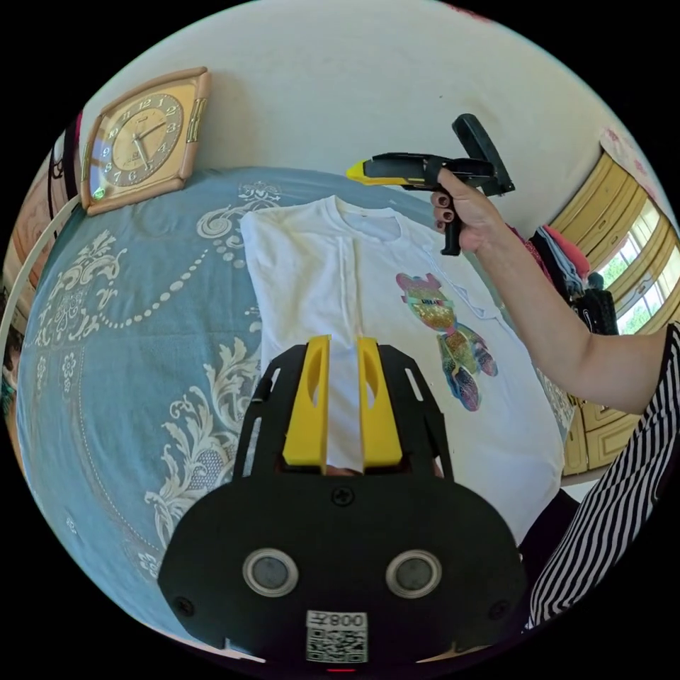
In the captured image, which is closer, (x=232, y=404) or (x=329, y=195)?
(x=232, y=404)

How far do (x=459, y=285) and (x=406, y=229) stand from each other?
0.626 feet

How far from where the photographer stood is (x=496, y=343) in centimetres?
35.1

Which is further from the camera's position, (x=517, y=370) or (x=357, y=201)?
(x=357, y=201)

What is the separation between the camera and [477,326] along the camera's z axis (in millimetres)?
351

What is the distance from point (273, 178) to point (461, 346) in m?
0.584

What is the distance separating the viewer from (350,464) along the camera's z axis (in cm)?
17.7

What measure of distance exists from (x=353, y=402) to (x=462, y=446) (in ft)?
0.567

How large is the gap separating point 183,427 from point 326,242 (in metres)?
0.330

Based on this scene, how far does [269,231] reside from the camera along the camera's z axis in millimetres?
284

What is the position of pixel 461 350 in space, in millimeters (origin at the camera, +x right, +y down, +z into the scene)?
(203, 7, 304)

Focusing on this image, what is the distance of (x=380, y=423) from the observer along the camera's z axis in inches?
2.86

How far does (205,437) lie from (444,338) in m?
0.349

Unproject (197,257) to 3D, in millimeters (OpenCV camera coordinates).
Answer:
(-215, -132, 232)

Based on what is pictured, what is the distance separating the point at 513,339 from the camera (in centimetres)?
38.6

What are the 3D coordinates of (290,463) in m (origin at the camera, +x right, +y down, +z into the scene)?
(-0.018, 0.041, 0.062)

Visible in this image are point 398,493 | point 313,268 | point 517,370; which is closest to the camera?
point 398,493

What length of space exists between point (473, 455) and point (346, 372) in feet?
0.724

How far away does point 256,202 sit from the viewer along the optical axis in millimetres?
322

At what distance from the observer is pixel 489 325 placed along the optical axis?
370 millimetres

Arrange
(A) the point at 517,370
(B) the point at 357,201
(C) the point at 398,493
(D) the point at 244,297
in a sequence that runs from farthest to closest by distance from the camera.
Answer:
(B) the point at 357,201
(A) the point at 517,370
(D) the point at 244,297
(C) the point at 398,493

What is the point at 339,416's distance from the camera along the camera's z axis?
0.199 metres

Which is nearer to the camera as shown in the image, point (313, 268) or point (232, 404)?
point (232, 404)
